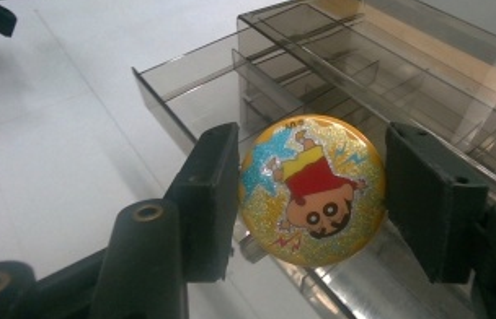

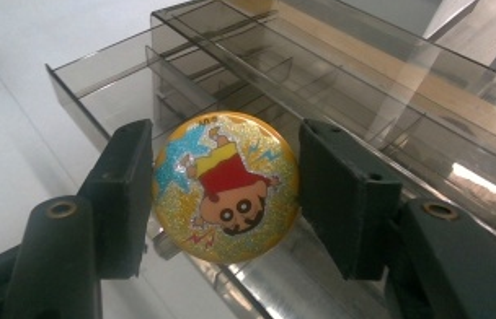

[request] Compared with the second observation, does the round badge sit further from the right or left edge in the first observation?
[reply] left
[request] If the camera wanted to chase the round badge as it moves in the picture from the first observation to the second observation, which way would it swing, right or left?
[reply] left
